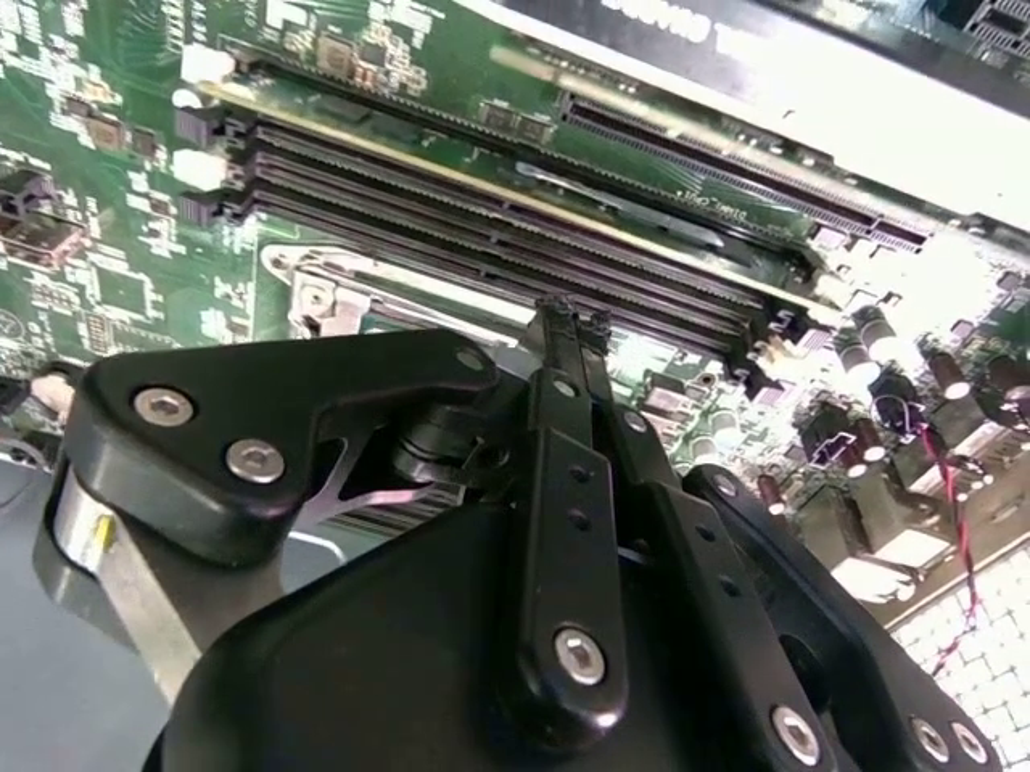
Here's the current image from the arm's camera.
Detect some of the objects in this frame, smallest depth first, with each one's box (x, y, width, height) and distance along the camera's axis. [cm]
black memory slot: [563, 96, 364, 155]; 13.3 cm
green circuit board: [0, 0, 1027, 471]; 14.8 cm
black memory slot: [251, 124, 510, 191]; 15.1 cm
black memory slot: [230, 42, 581, 230]; 15.1 cm
black memory slot: [241, 132, 519, 201]; 15.8 cm
black memory slot: [222, 180, 512, 175]; 16.1 cm
cylindrical capacitor: [859, 309, 42, 54]; 16.4 cm
perforated metal grille: [893, 545, 137, 227]; 16.8 cm
cylindrical capacitor: [987, 355, 43, 45]; 17.0 cm
cylindrical capacitor: [927, 351, 43, 49]; 17.0 cm
cylindrical capacitor: [838, 343, 44, 45]; 17.1 cm
cylindrical capacitor: [851, 417, 36, 46]; 18.4 cm
cylindrical capacitor: [837, 444, 30, 35]; 19.0 cm
cylindrical capacitor: [710, 410, 34, 39]; 19.1 cm
cylindrical capacitor: [690, 436, 29, 29]; 19.9 cm
cylindrical capacitor: [756, 474, 31, 42]; 20.8 cm

